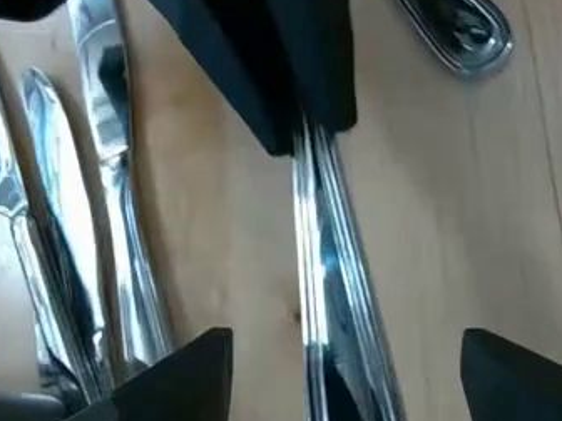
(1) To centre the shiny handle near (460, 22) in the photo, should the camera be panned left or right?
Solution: right
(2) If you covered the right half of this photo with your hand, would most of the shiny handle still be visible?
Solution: no
